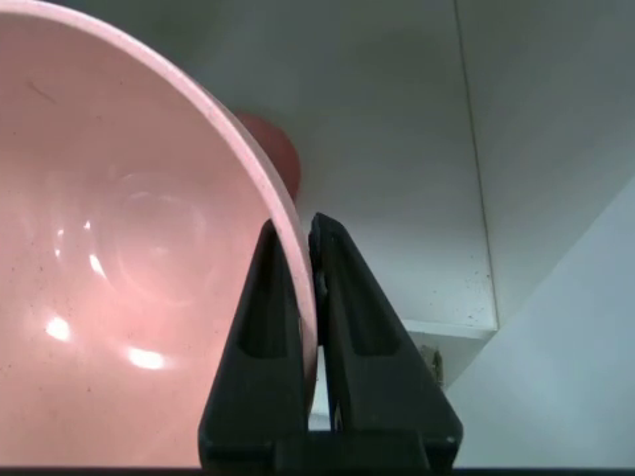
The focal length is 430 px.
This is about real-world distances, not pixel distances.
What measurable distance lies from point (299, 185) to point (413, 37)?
0.23 metres

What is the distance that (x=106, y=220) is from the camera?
0.497 feet

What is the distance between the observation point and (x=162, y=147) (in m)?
0.13

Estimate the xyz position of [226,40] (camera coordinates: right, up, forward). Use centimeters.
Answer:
(-10.4, 22.8, 48.7)

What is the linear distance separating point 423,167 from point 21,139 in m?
0.31

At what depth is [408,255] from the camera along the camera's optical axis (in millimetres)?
331

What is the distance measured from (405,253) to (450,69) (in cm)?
21.4

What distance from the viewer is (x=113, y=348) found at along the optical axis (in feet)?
0.51

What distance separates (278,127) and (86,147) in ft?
0.93

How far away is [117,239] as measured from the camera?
15.3cm

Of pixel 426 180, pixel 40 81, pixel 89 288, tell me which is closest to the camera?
pixel 40 81

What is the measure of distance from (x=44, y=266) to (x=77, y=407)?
0.174 feet

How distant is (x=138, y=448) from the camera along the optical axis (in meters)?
0.14

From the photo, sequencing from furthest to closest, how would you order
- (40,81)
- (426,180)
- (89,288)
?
(426,180), (89,288), (40,81)

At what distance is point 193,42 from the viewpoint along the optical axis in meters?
0.49

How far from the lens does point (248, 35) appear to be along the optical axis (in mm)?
489

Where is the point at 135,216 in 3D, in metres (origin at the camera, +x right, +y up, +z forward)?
(-0.066, 0.008, 0.150)

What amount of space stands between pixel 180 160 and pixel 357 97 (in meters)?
0.32

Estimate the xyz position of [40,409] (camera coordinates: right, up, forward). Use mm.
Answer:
(-97, -61, 142)

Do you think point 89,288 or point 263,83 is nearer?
point 89,288

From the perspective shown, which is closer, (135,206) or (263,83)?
(135,206)

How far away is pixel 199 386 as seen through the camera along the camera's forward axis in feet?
0.49

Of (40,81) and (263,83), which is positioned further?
(263,83)
